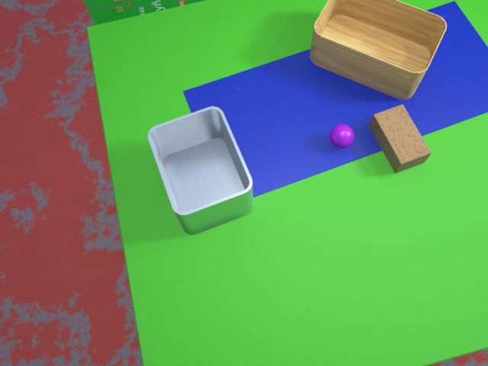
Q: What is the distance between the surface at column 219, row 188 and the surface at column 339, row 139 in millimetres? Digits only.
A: 213
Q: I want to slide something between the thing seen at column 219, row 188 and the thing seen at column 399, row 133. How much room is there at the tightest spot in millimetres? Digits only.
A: 238
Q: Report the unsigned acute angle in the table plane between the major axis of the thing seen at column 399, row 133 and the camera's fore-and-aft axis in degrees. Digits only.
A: 16
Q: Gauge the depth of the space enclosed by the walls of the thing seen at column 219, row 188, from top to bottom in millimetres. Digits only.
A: 95
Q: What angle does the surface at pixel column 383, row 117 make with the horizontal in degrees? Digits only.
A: 0
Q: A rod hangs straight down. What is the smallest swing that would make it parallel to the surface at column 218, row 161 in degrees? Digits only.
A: 90
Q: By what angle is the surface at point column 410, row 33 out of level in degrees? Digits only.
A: 90
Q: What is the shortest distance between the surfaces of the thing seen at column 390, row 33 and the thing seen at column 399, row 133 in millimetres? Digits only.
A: 35
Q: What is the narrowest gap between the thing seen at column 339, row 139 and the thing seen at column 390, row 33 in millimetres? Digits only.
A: 106
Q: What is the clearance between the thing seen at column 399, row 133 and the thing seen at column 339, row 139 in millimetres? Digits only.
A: 40
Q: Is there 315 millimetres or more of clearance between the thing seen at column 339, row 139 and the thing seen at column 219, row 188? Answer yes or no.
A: No
